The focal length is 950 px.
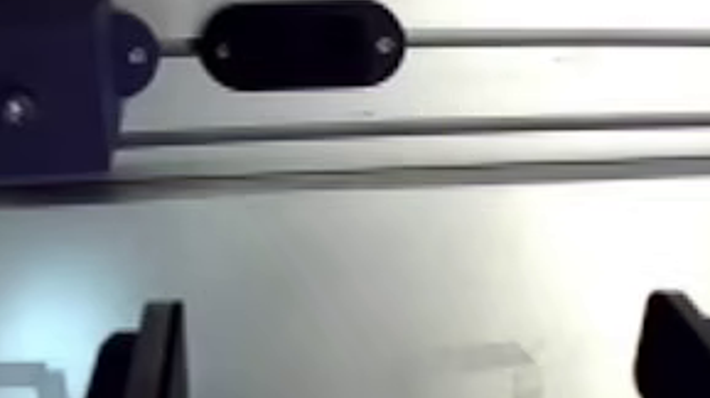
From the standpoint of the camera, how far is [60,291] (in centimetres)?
51.9

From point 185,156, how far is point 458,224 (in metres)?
0.156

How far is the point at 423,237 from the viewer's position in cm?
53.2

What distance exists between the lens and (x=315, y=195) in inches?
20.21

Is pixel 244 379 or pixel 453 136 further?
pixel 244 379

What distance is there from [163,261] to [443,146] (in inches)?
6.63

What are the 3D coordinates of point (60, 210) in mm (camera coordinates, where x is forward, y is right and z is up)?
(498, -160, -6)

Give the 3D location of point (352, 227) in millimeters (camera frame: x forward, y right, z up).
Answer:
(524, -1, -16)

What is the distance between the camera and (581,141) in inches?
20.88

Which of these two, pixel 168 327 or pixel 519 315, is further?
pixel 519 315

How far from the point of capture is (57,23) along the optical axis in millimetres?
400

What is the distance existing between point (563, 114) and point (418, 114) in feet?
0.274

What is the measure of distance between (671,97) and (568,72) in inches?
2.70

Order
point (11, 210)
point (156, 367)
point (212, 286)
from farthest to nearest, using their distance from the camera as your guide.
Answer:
1. point (212, 286)
2. point (11, 210)
3. point (156, 367)

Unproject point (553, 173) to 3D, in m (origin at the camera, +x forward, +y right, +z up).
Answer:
(0.530, 0.114, 0.015)

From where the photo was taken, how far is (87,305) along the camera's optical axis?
0.525 m

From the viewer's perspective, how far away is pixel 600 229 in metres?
0.543

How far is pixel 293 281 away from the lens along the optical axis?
535 millimetres

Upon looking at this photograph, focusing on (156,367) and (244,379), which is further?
(244,379)

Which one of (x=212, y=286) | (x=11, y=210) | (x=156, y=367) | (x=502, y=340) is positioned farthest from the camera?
(x=502, y=340)

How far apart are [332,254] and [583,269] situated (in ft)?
0.499

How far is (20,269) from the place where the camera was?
1.671ft

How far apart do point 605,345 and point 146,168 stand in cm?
30.4
